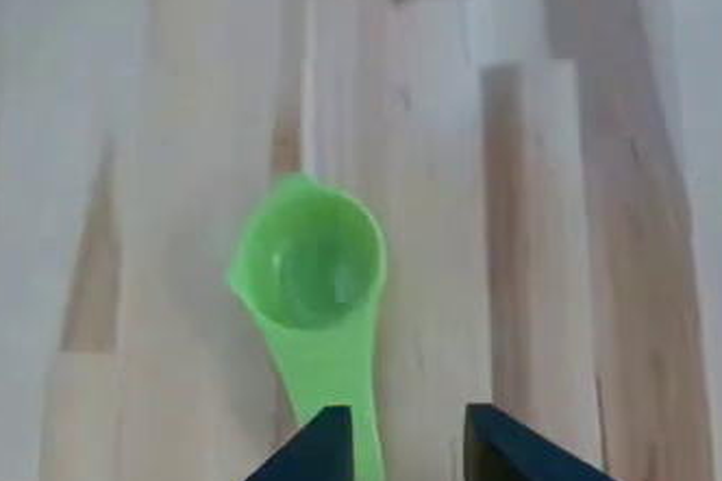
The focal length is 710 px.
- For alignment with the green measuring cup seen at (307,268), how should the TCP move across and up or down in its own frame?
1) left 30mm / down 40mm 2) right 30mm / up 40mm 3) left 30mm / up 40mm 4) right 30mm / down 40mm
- 1) left 30mm / down 40mm
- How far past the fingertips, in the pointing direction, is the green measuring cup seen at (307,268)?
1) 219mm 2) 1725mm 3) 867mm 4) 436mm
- 1) 219mm
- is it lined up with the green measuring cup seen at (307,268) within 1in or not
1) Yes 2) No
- 2) No
